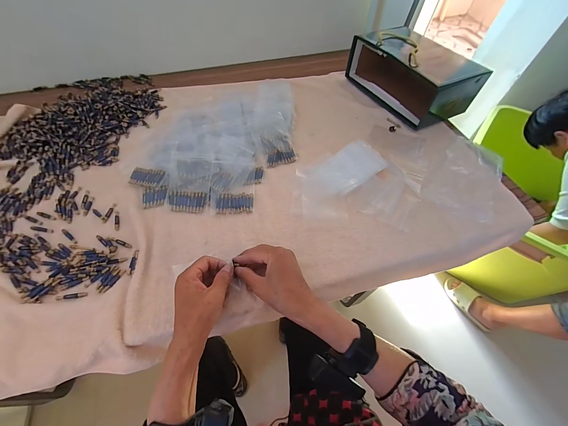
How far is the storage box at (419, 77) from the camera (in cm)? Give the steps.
Edge pixels: (351, 45), (470, 105)
Physical span: about 33.1 cm
Span in the image = sqrt((470 - 351)^2 + (105 - 45)^2) = 133 px
Focal length: about 250 px
Distance = focal length * physical span / span in the image = 250 * 33.1 / 133 = 62.2 cm
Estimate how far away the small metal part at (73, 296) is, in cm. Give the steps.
Edge pixels: (55, 299), (87, 293)
Physical span: about 4.7 cm
Span in the image = sqrt((87 - 55)^2 + (299 - 293)^2) = 33 px
Distance = focal length * physical span / span in the image = 250 * 4.7 / 33 = 35.6 cm
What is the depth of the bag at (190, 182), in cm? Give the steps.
Edge pixels: (190, 153), (190, 212)
Physical span: about 11.0 cm
Span in the image = 212 - 153 = 59 px
Distance = focal length * physical span / span in the image = 250 * 11.0 / 59 = 46.6 cm
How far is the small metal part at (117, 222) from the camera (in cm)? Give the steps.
Edge pixels: (117, 211), (117, 230)
Physical span: about 3.4 cm
Span in the image = 230 - 211 = 19 px
Distance = focal length * physical span / span in the image = 250 * 3.4 / 19 = 44.7 cm
